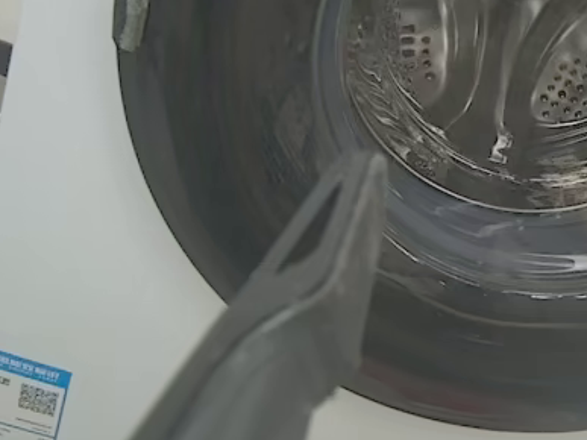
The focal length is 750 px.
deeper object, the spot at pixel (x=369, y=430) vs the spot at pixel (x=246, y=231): the spot at pixel (x=369, y=430)
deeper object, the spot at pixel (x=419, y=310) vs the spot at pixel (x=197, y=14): the spot at pixel (x=419, y=310)
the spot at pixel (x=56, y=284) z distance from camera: 22.7 inches
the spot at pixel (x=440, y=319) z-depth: 19.8 inches
